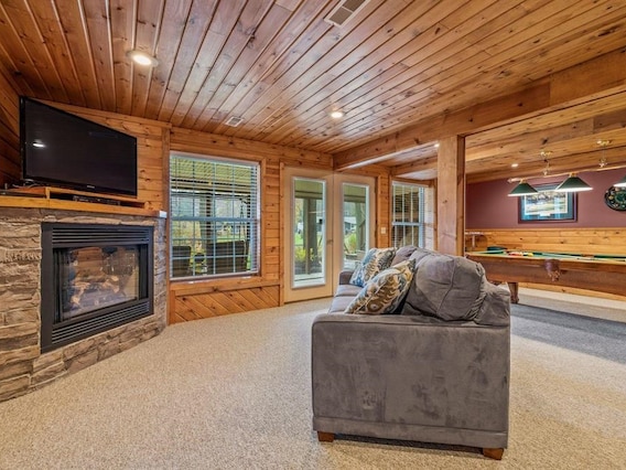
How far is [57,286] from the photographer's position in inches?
100

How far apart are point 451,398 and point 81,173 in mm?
3288

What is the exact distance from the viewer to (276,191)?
4599mm

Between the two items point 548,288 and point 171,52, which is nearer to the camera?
point 171,52

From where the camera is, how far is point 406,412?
1.57 meters

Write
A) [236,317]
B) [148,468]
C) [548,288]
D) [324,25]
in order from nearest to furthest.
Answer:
[148,468], [324,25], [236,317], [548,288]

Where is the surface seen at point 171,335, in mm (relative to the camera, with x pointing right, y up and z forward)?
(-1511, -1080, 3424)

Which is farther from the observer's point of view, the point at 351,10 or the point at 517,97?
the point at 517,97

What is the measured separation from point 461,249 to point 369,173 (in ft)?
8.73

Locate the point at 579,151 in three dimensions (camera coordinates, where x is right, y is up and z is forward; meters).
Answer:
(4.15, 1.30, 4.74)

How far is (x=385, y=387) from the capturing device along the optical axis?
1580 mm

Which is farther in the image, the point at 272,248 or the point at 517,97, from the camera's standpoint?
the point at 272,248

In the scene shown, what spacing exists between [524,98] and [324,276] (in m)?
3.51

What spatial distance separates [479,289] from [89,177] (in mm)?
3242

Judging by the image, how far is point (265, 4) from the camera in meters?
1.76

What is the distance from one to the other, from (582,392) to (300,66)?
3066mm

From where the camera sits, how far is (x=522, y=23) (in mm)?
1823

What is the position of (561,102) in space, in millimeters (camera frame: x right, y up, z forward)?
(1934, 1032, 2367)

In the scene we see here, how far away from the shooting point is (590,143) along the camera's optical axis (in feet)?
14.2

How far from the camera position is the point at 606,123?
11.0 feet

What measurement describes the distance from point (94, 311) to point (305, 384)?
1.95 meters

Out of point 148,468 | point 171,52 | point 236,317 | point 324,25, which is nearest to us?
point 148,468

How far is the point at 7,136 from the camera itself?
2715 mm
